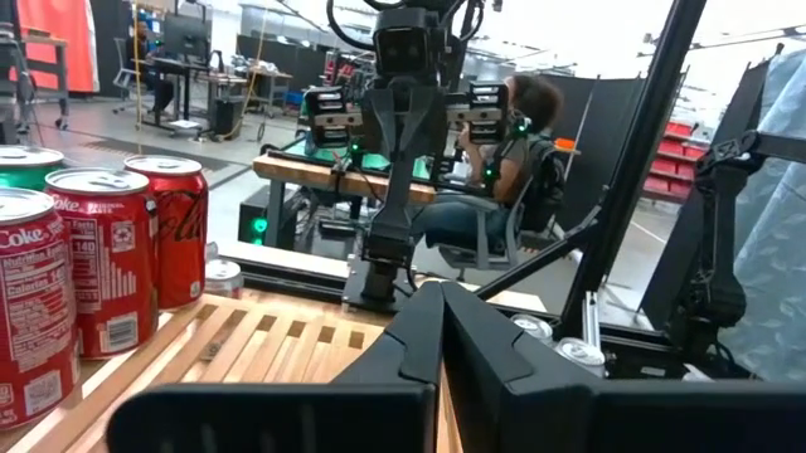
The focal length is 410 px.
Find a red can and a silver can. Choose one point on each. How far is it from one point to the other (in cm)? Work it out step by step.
Red can: at (105, 201), depth: about 25.0 cm
Silver can: at (588, 351), depth: about 51.3 cm
Gap across the image: about 45.1 cm
Depth gap = 51.3 - 25.0 = 26.3 cm
Distance = sqrt(gap across the image^2 + depth gap^2) = sqrt(45.1^2 + 26.3^2) = 52.2 cm
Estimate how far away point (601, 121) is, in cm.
353.1
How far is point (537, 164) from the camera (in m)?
1.950
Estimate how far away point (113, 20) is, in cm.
456.5
